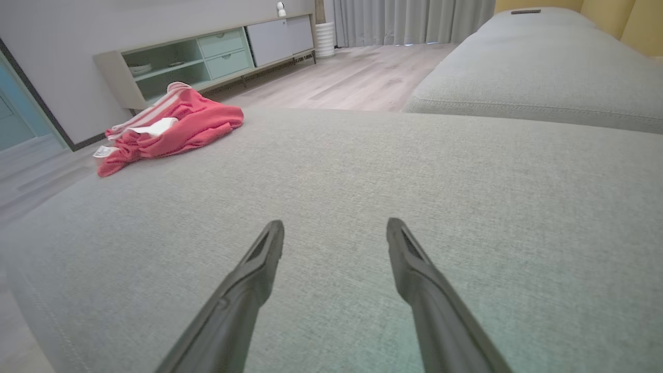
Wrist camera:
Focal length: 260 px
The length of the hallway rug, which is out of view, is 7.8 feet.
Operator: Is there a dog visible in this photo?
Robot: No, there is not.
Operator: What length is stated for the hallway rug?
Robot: 7.8 feet.
Operator: The spot at (53, 296) and the garment at pixel (171, 129): which is further from the camera? Answer in a sentence.
Robot: The farther one is the garment at pixel (171, 129).
Operator: What's the depth of the spot at (135, 188) in this frame? Answer in a sentence.
Robot: I'd say 320 mm.
Operator: Kindly provide the distance between the garment at pixel (171, 129) and the spot at (323, 350). Answer in a sentence.
Robot: My estimate is 367 mm.
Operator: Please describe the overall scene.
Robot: The view looks across a grey upholstered surface in an indoor room, with the two dark fingers of a gripper in the foreground. A crumpled red and white fabric item lies toward the left, and a low cabinet stands against the wall behind it. Further back are a wood-look floor, grey curtains and more grey upholstered seating with yellow cushions.
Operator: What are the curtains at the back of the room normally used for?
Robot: They are normally used to cover a window and control light and privacy.
